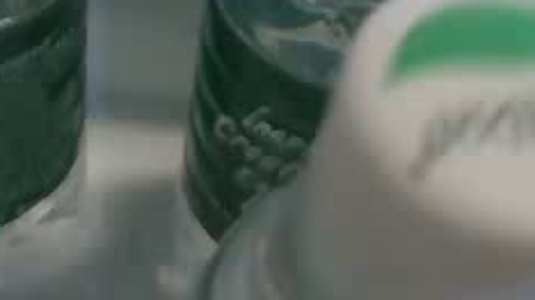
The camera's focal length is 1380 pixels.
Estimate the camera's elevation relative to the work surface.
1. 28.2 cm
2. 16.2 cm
1
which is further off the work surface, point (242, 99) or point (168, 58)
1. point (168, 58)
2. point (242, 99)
2
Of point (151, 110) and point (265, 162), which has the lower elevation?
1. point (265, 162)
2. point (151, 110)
2
